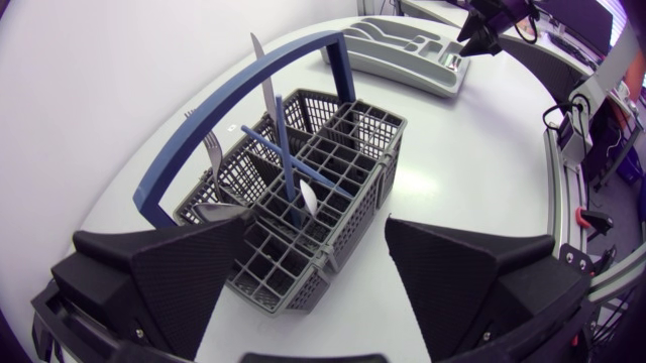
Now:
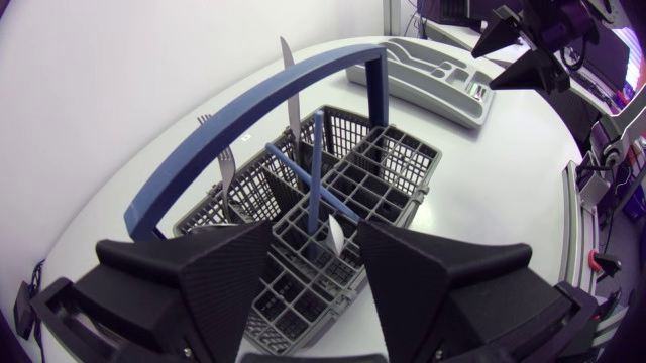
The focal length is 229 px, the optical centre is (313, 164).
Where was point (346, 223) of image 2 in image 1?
[321, 188]
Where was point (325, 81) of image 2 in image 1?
[298, 66]
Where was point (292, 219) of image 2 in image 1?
[273, 190]
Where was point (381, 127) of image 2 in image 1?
[349, 103]
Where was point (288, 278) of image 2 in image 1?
[274, 241]
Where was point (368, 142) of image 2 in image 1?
[338, 117]
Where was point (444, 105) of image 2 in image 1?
[417, 77]
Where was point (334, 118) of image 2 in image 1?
[308, 99]
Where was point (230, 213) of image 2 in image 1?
[222, 194]
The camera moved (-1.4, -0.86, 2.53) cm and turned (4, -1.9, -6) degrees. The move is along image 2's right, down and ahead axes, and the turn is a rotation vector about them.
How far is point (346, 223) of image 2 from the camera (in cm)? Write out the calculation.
Match in image 1: (321, 188)
Lens distortion: small
With the camera's turn undone = (321, 188) rotated by (-4, 1.9, 6) degrees = (325, 205)
Parallax in x = 325 - 346 = -21 px
Pixels from centre = 325 - 313 = 12 px
Depth = (focal length * move right - pixels from centre * move ahead) / parallax = (229 * (-1.4) - 12 * 2.53) / (-21) = (-320.6 - 30.36) / (-21) = -350.96 / (-21) = 16.7 cm
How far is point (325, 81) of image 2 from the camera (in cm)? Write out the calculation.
Match in image 1: (298, 66)
Lens distortion: too large to triangulate
Estimated depth: about 55.9 cm
